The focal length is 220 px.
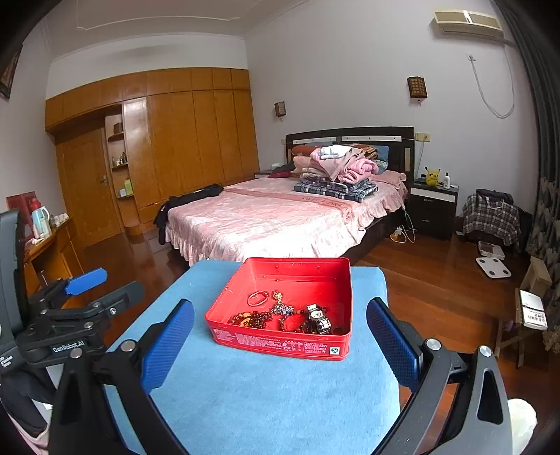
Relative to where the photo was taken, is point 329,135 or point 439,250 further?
point 329,135

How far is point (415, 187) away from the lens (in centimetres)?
165.2

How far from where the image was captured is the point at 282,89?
280.9 cm

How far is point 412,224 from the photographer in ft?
5.841

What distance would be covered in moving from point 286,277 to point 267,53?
12.791ft

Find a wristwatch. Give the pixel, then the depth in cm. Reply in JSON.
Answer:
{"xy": [319, 317], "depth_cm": 36.5}

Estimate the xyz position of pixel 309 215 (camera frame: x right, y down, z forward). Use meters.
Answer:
(0.163, -0.131, 1.173)

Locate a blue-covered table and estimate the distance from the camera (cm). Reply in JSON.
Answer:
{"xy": [273, 396], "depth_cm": 25.8}

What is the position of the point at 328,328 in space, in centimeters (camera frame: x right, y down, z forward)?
(8.6, 15.7, 35.1)

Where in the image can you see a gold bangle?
(257, 298)

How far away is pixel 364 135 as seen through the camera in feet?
7.173

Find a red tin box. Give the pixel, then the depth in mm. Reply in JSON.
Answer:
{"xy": [280, 341], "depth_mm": 309}

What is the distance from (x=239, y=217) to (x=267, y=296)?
32.04 inches

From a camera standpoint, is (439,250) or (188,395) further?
(439,250)

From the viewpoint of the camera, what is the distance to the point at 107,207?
2612mm

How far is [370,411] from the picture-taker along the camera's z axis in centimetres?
20.6

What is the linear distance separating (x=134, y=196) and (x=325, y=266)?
10.569ft

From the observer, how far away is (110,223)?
269.9 centimetres

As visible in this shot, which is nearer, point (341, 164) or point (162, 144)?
point (341, 164)

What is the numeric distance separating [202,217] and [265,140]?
2.760 metres

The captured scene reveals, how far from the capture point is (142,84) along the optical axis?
82.07 inches
